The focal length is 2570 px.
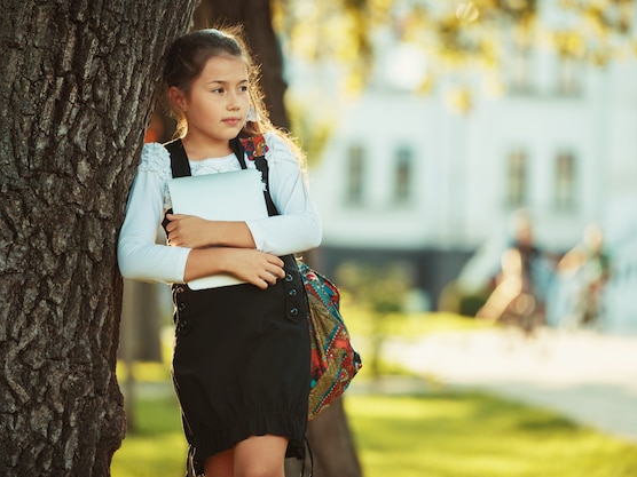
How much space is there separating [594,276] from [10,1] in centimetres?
4073

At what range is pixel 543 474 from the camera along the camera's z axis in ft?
52.7

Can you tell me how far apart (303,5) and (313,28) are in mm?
750

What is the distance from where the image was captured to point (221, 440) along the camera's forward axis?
7.23 metres

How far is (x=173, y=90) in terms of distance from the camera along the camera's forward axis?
7577mm

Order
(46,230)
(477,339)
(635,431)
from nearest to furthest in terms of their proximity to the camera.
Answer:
(46,230) < (635,431) < (477,339)

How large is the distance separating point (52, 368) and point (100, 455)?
0.42 m

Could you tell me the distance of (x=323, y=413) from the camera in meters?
12.1

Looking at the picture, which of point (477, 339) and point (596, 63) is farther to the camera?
point (477, 339)

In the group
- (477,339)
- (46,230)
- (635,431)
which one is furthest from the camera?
(477,339)

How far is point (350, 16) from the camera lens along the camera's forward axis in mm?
24786

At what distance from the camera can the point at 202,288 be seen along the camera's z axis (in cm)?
722

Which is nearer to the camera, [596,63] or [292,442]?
[292,442]

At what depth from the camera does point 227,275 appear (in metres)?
7.21

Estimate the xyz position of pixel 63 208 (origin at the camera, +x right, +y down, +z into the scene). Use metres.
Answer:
(-0.71, -0.08, 7.11)

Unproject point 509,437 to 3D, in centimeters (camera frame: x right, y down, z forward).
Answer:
(148, 155, 1997)

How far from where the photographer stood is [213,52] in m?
7.44

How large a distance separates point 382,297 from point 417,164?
1852 inches

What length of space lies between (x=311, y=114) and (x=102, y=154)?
40762mm

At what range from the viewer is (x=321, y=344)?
24.4 feet

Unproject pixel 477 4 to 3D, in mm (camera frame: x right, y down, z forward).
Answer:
(1331, -1970, 21566)

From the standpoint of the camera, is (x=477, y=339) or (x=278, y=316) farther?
(x=477, y=339)

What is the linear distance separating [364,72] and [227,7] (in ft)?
49.4
